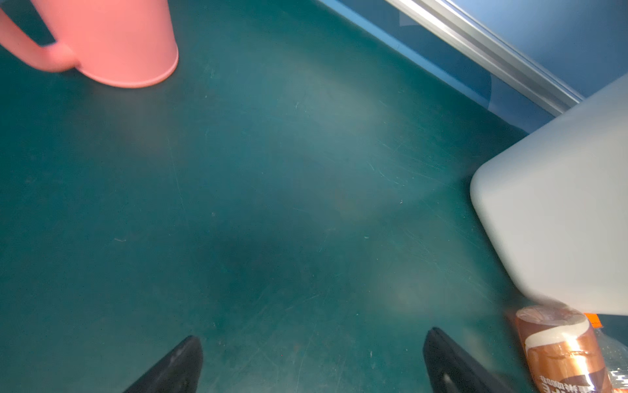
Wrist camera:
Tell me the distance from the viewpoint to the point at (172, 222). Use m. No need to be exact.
0.18 m
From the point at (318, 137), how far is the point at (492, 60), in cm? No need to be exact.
28 cm
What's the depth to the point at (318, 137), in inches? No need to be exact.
10 in
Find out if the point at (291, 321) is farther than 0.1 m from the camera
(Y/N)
Y
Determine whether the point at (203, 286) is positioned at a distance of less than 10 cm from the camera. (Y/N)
N
